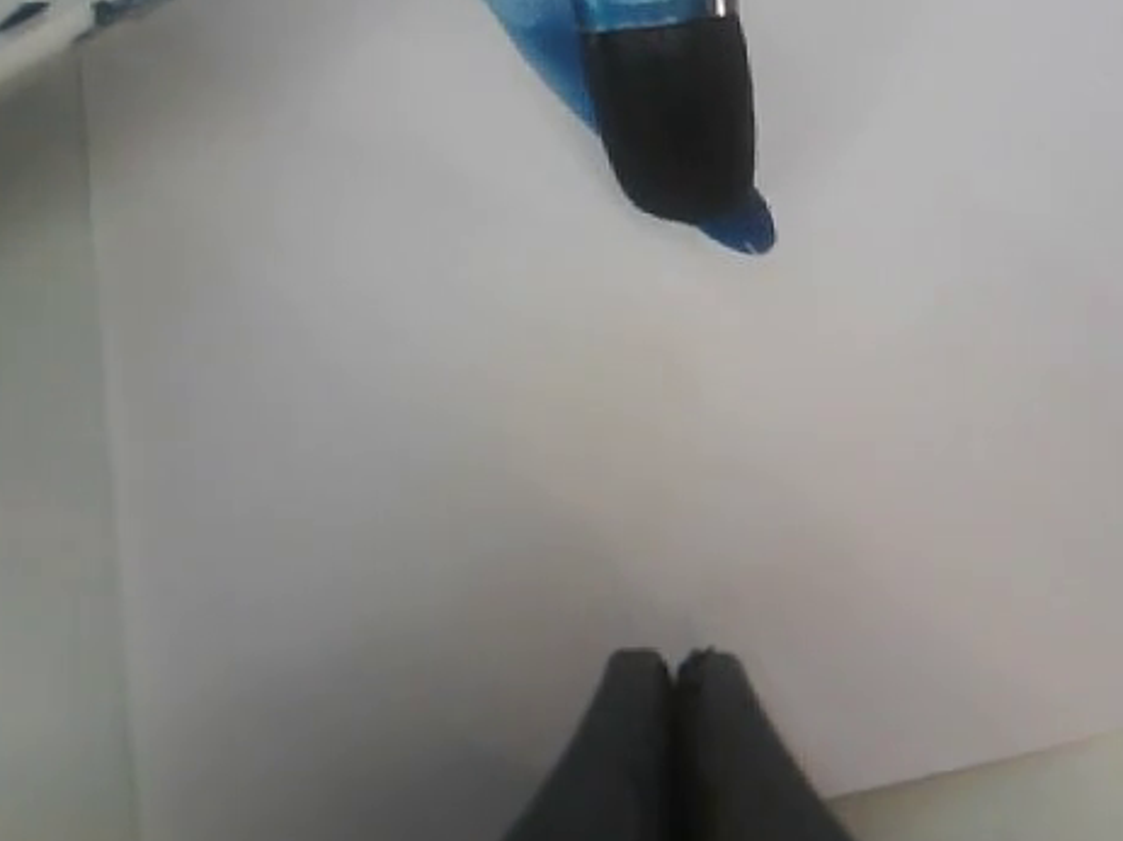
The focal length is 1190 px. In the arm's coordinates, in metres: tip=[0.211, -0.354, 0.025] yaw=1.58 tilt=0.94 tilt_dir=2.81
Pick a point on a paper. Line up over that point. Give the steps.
Paper: pixel (905, 505)
Spot straight below the gripper: (636, 763)
Gap right in the image ≈ 0.038 m
Gap up in the image ≈ 0.038 m
Image right, in the arm's axes = (cos(yaw), sin(yaw)) = (cos(1.58), sin(1.58)) = (-0.009, 1.000)
Image up, in the arm's axes = (-sin(yaw), cos(yaw)) = (-1.000, -0.009)
Move = gap right * image right + gap up * image up = 0.038 * (-0.009, 1.000) + 0.038 * (-1.000, -0.009) = (-0.038, 0.038) m
Goal = tip + move = (0.211, -0.354) + (-0.038, 0.038) = (0.173, -0.316) m
Length of the move = sqrt((-0.038)^2 + 0.038^2) = 0.054 m
Lined up to begin with (within 0.02 m)? 0.054 >= 0.02, so no
